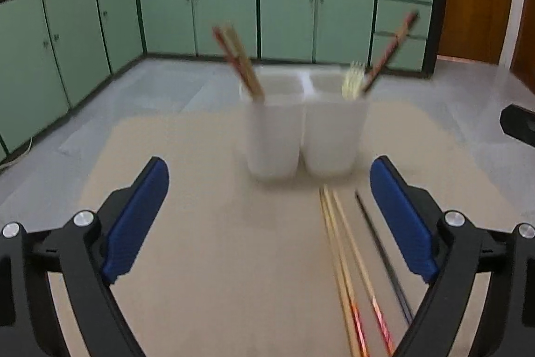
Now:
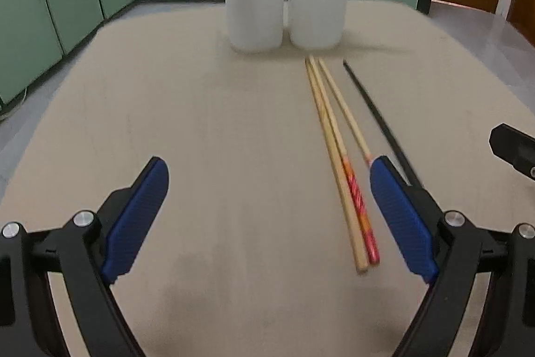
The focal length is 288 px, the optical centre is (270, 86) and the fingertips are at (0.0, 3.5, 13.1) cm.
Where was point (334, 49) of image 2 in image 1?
[347, 176]
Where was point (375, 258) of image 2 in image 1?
out of view
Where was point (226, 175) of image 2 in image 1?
[250, 315]
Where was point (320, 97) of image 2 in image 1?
[334, 240]
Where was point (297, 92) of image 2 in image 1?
[312, 231]
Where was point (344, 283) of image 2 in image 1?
out of view
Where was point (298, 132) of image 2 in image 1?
[313, 276]
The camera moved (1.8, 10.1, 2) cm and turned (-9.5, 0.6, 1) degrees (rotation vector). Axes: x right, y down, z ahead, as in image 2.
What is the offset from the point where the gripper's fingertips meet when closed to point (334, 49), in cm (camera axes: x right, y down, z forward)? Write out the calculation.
Same point in image 1: (347, 176)
Lens distortion: too large to triangulate
Depth by eye: about 34.7 cm
Right of the camera: about 8.0 cm
Down from the camera: about -4.5 cm
From the fingertips = (right, down, depth) - fingertips = (8.0, -4.5, 34.7) - (0.0, 3.5, 13.1) = (8.0, -8.0, 21.6) cm
If I closed now, would that point be between the fingertips? no
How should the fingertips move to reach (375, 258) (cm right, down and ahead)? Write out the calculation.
Same point in image 1: out of view, so can't triangulate
Depth by eye: about 14.1 cm
Right of the camera: about 6.3 cm
Down from the camera: about 10.3 cm
From the fingertips = (right, down, depth) - fingertips = (6.3, 10.3, 14.1) - (0.0, 3.5, 13.1) = (6.3, 6.8, 1.0) cm
If I closed now, would that point be between the fingertips? no
